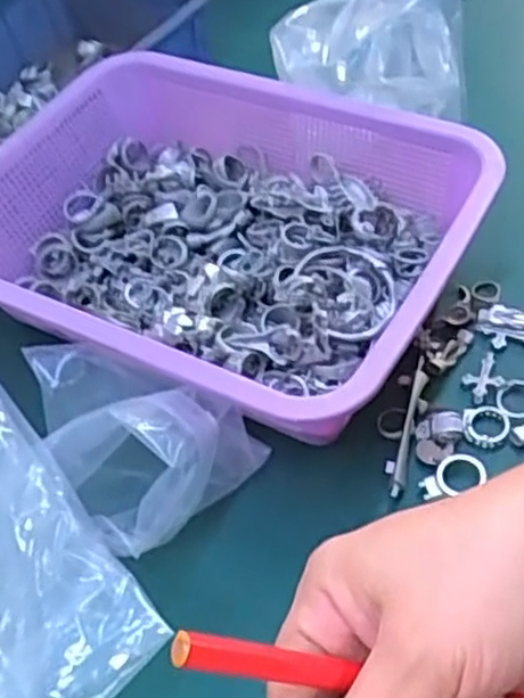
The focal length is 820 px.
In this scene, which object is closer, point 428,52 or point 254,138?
point 254,138

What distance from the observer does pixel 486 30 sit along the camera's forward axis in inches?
24.77

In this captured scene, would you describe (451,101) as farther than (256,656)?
Yes

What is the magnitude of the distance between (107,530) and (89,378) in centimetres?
8.2

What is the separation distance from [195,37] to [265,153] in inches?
6.02

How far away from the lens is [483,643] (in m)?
0.206

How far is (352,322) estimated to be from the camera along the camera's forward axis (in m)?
0.453

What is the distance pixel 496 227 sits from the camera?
0.516 meters

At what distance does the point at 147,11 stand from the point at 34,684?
51.6 centimetres

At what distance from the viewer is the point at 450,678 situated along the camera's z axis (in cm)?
20.6

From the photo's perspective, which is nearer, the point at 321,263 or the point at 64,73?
the point at 321,263

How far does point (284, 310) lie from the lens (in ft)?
1.523

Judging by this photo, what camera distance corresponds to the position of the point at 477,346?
1.540 ft

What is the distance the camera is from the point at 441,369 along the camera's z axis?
1.519 feet

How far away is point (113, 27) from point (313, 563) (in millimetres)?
570

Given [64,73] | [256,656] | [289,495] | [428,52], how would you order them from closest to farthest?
[256,656] < [289,495] < [428,52] < [64,73]

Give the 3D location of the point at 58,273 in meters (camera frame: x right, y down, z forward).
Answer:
(-0.130, -0.048, 0.536)

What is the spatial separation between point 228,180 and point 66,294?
0.130 m

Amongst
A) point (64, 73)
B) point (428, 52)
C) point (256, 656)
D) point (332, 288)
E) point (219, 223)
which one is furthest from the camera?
point (64, 73)

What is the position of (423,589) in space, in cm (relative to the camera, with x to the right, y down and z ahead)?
(4.3, 6.4, 21.5)

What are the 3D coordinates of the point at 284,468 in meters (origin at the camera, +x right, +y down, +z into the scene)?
(0.012, 0.064, 0.439)

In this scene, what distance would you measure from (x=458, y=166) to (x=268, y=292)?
5.32 inches

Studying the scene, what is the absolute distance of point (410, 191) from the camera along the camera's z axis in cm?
50.1
